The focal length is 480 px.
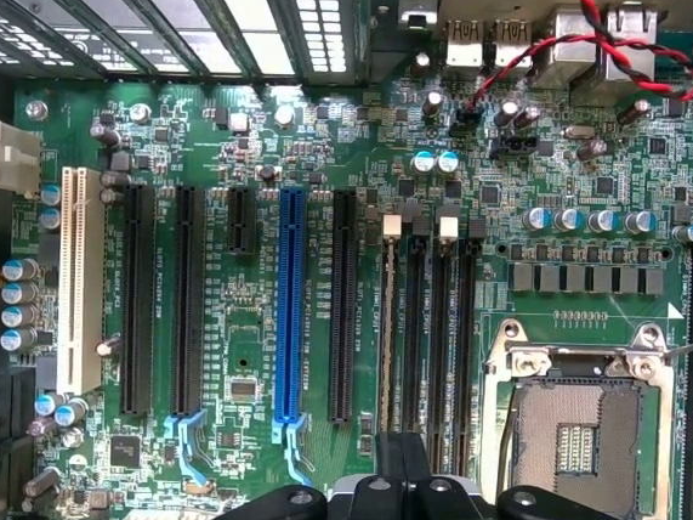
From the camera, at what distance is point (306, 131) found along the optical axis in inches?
7.65

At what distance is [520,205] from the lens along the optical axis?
0.191m

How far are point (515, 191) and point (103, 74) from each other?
0.171 m

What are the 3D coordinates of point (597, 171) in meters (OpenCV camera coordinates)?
(0.102, -0.036, 0.189)

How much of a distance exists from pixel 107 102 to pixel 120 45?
3.7 centimetres

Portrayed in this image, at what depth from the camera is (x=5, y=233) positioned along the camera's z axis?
196 millimetres

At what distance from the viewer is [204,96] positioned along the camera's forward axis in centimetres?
19.6

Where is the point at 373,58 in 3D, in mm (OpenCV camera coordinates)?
(11, -81, 193)

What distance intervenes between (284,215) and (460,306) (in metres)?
0.078

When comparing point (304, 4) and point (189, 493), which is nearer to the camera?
point (304, 4)

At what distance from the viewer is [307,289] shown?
194 millimetres

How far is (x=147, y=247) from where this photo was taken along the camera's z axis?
7.58 inches

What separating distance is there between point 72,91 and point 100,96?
0.012 metres

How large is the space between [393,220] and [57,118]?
0.143 m

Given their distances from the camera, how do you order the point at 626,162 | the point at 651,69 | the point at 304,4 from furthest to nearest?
the point at 626,162 > the point at 651,69 > the point at 304,4

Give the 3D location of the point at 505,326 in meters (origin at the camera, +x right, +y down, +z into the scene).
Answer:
(0.064, 0.027, 0.191)

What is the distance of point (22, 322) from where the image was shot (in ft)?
0.623

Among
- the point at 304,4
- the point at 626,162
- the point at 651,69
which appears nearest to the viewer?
the point at 304,4

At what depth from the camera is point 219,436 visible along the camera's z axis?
19.5 cm

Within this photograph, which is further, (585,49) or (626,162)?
(626,162)

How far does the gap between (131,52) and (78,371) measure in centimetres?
11.9

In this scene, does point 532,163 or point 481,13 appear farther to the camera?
point 532,163

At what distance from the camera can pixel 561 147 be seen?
19.0 centimetres
